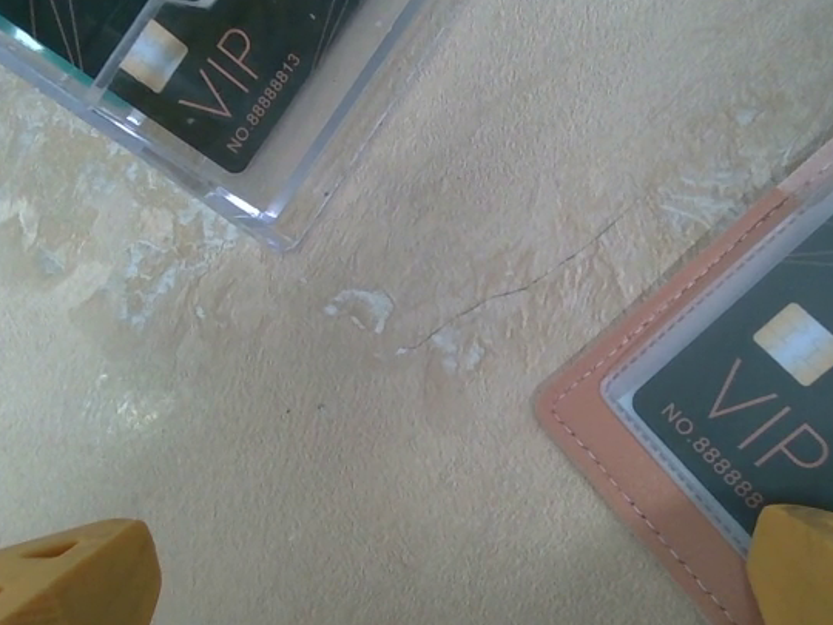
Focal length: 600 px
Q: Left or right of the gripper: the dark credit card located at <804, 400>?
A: right
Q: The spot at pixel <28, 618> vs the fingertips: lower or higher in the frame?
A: lower
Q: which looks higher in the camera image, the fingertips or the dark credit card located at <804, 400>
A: the dark credit card located at <804, 400>
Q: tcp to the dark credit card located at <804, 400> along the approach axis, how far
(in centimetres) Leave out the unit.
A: 1.1
